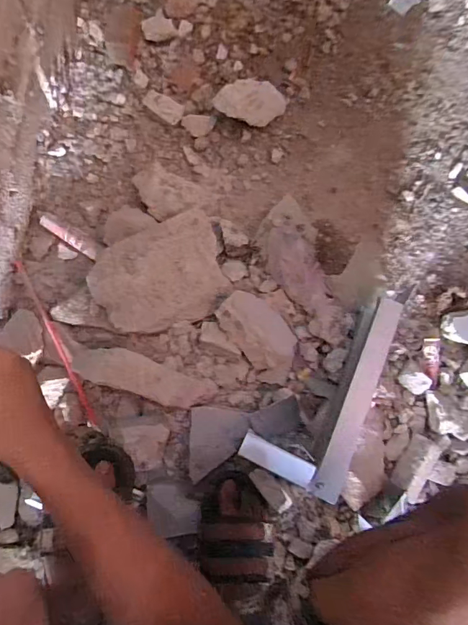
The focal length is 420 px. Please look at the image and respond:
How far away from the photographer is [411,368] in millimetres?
676

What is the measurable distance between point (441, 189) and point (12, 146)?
674 mm

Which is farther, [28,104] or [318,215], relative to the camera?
[318,215]

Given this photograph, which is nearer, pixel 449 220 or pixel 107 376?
pixel 107 376

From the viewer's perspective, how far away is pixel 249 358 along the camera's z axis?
62.1cm

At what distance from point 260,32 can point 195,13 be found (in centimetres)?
11.0

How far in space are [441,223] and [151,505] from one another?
25.63 inches

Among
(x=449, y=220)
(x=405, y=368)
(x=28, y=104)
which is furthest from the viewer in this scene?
(x=449, y=220)

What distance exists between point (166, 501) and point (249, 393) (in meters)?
0.198

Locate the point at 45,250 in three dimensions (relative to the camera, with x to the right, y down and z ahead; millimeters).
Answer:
(-290, -95, 641)

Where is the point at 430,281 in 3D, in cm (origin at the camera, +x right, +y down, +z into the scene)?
(32.9, -5.1, 73.7)

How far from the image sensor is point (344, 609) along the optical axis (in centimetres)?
35.0

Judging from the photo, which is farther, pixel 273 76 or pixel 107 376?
pixel 273 76

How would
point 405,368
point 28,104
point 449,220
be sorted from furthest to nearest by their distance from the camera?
point 449,220 > point 405,368 > point 28,104

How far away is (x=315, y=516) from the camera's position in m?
0.639

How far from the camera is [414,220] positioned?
73.7cm

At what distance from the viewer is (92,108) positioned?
67.5 centimetres

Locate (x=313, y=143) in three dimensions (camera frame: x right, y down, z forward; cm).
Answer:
(12.5, -26.9, 69.7)

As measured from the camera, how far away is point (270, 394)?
644mm

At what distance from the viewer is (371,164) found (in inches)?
28.18

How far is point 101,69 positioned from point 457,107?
60.5 centimetres

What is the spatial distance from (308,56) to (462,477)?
0.718 meters

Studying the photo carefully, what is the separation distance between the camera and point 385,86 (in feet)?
2.370
